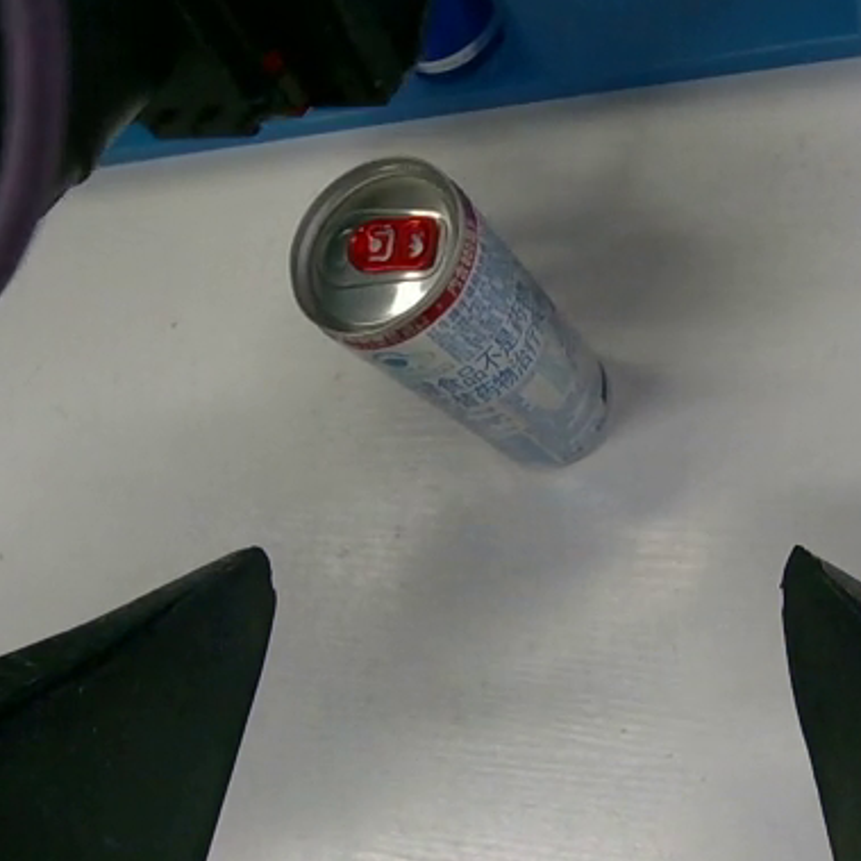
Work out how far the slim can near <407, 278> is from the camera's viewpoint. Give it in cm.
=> about 22.3cm
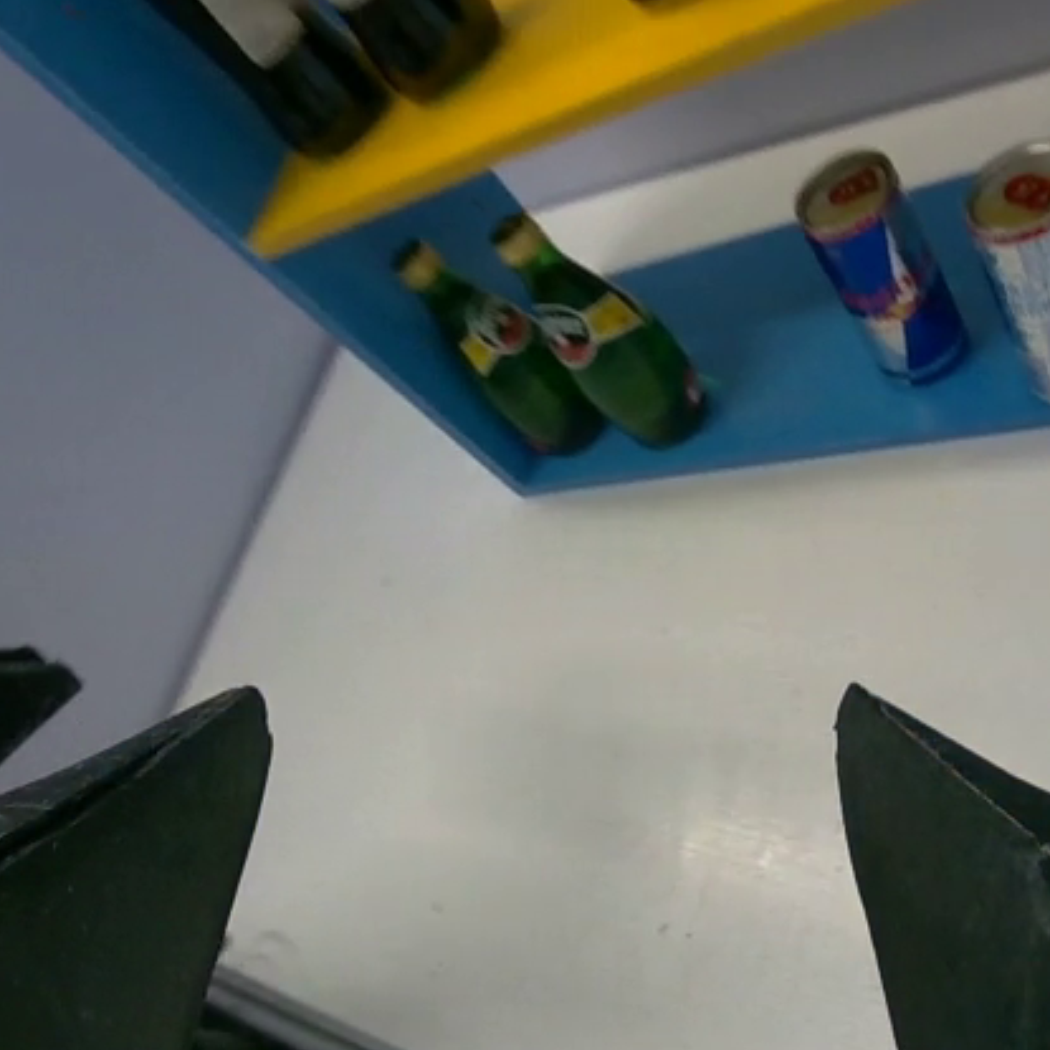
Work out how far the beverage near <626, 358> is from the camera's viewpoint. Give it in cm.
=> about 60.2cm
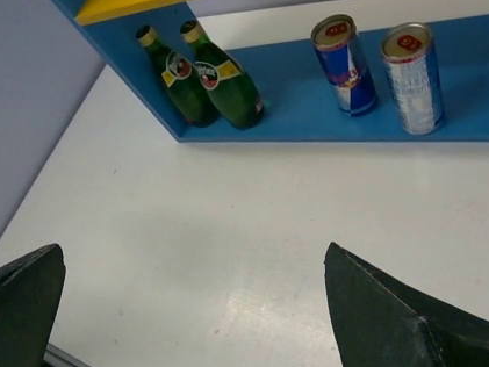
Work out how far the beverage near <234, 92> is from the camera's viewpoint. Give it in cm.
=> about 64.5cm
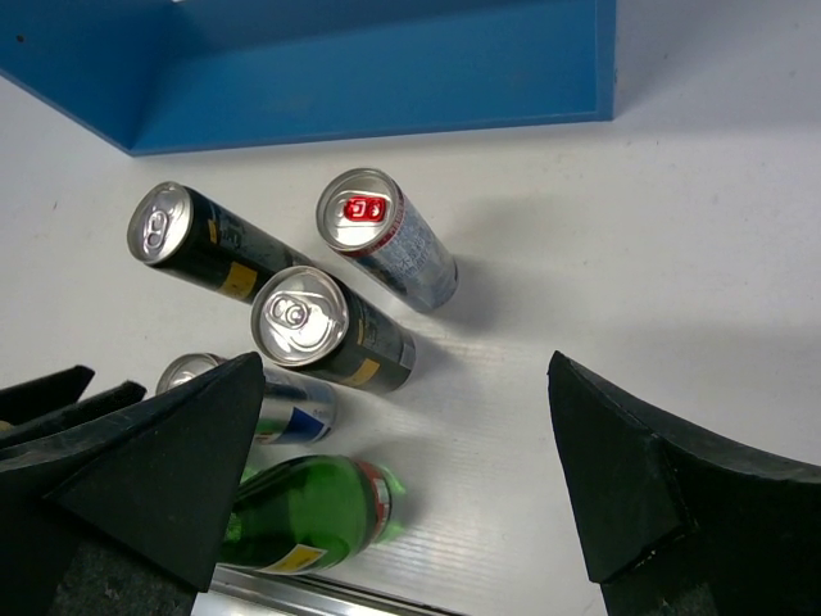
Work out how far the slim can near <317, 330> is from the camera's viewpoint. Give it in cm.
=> about 25.4cm
